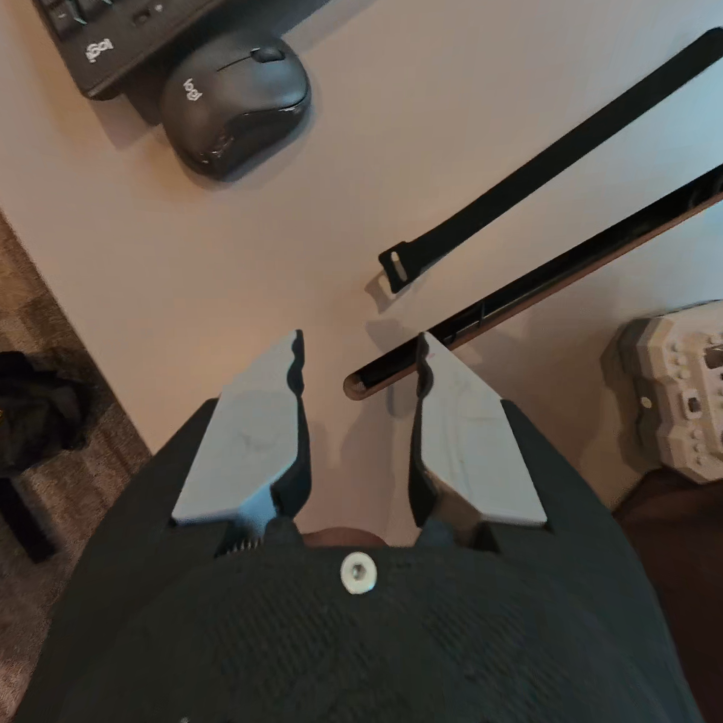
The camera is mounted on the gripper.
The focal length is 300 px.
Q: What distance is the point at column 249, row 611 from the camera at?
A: 46 mm
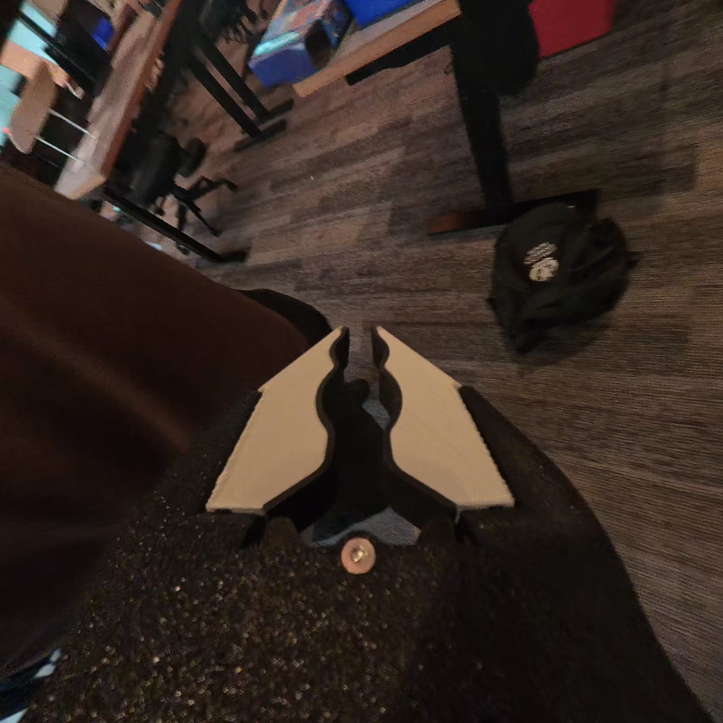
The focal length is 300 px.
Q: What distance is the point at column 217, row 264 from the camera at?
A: 2140 mm
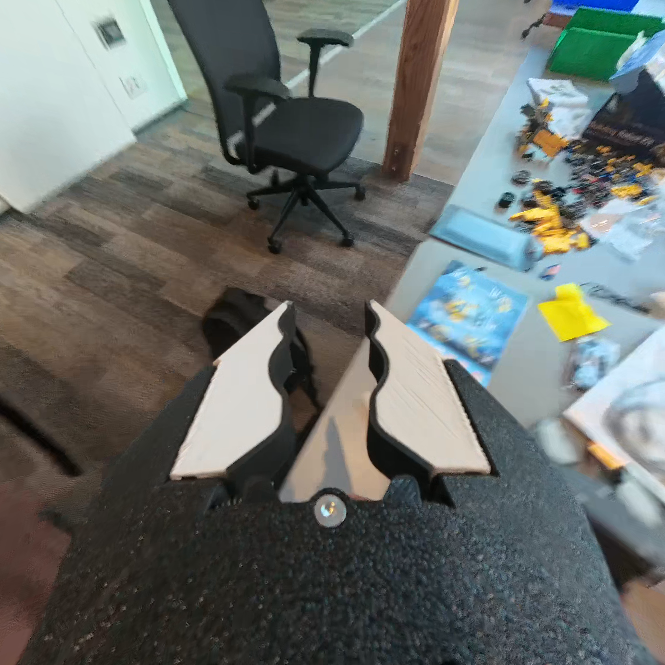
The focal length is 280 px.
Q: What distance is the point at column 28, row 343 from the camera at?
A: 1249 mm
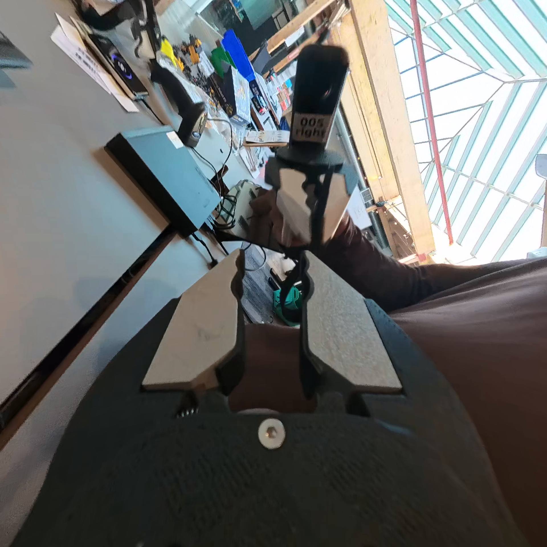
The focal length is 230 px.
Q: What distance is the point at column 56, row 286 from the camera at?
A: 234 mm
